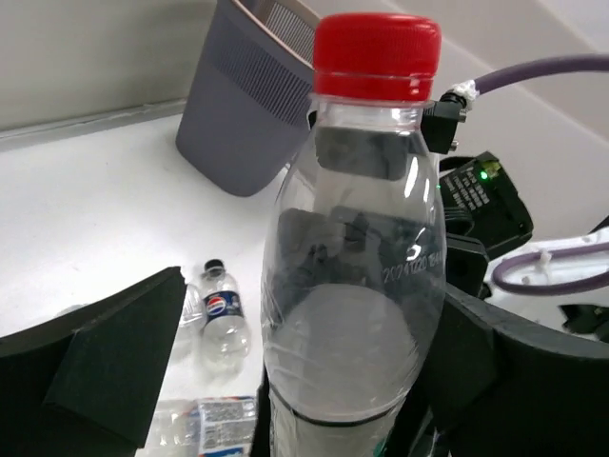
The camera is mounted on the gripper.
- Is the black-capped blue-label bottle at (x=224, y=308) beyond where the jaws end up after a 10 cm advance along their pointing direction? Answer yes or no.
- Yes
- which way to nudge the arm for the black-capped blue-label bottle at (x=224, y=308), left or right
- Left
